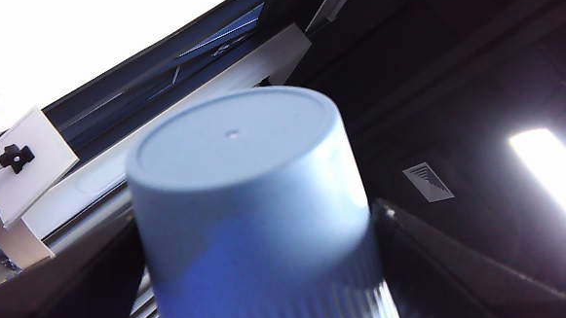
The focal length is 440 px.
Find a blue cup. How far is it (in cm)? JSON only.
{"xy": [245, 184], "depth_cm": 9.1}
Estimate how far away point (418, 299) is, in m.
0.10
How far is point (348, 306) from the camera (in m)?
0.10
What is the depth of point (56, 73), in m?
1.42
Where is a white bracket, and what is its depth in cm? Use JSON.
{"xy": [29, 163], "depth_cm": 104.6}
